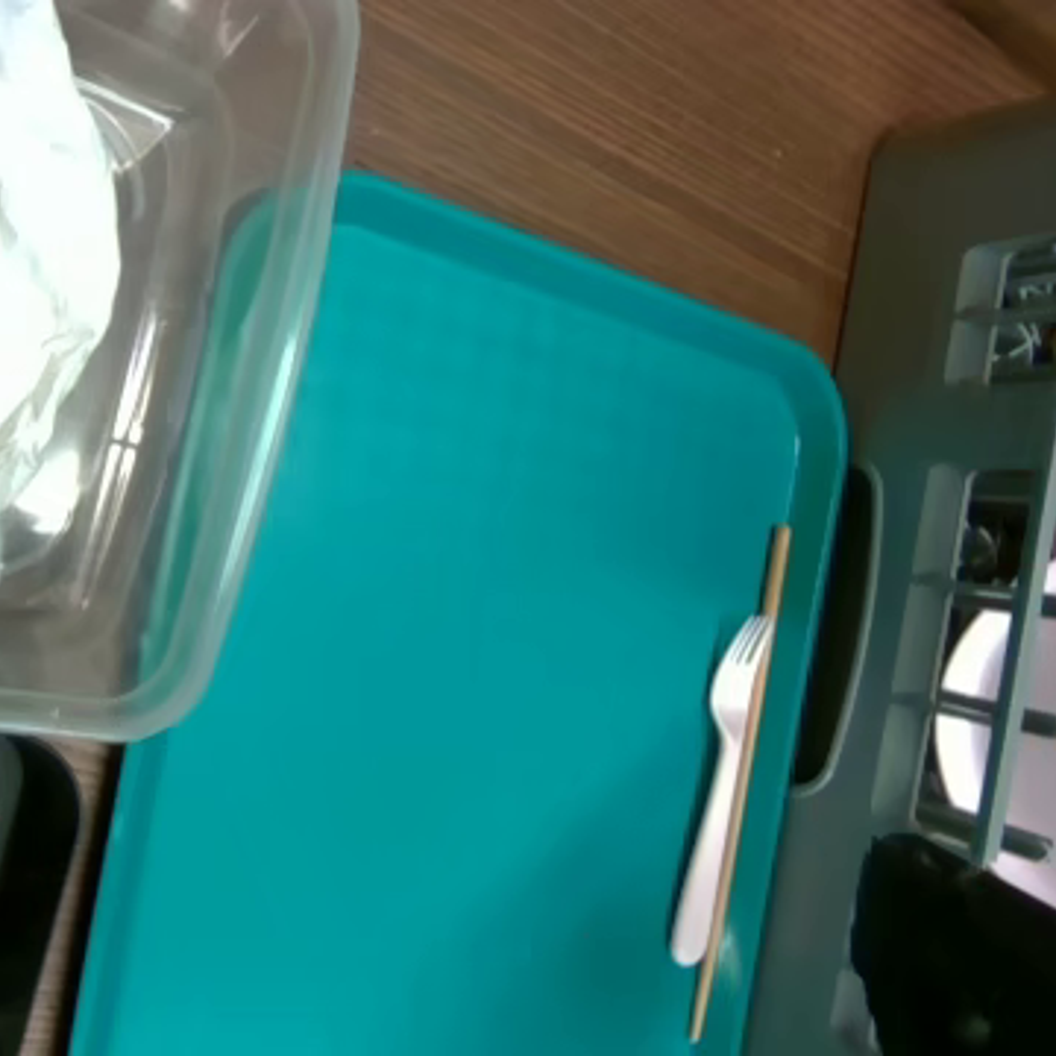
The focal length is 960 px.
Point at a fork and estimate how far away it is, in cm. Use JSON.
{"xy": [731, 693], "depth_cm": 42.7}
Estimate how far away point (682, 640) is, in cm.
41.7
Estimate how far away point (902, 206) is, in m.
0.434
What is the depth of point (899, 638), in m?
0.410
